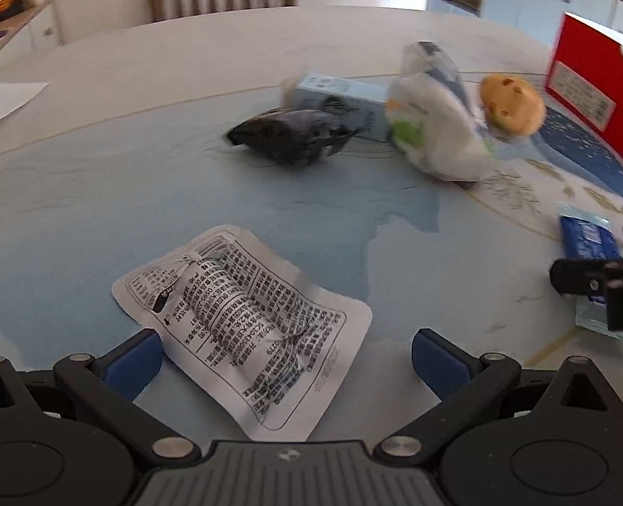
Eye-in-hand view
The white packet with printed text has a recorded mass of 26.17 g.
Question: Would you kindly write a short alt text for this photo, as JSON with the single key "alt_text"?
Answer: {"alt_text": "A black gripper reaching toward a white packet with printed text on a table, with other small items behind it"}

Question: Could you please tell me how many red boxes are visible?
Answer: There is one red box visible.

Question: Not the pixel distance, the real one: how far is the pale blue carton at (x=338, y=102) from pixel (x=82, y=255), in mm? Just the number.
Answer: 192

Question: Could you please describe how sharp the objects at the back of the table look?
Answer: Slightly blurry

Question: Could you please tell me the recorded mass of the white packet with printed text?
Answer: The recorded mass of the white packet is 26.17 g.

